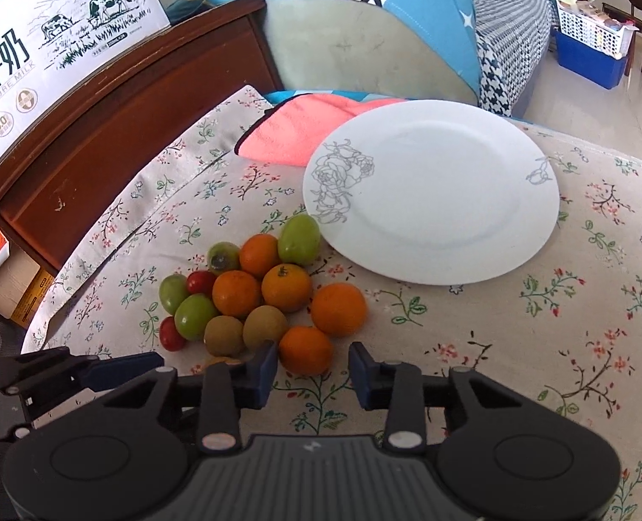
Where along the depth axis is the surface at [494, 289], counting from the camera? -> 0.175m
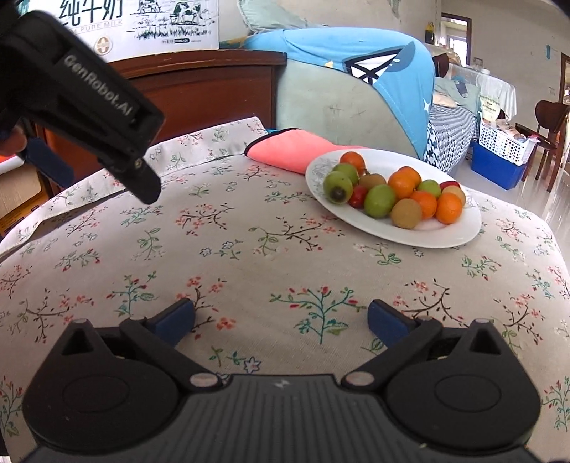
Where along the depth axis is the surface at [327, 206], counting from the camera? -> 0.230m
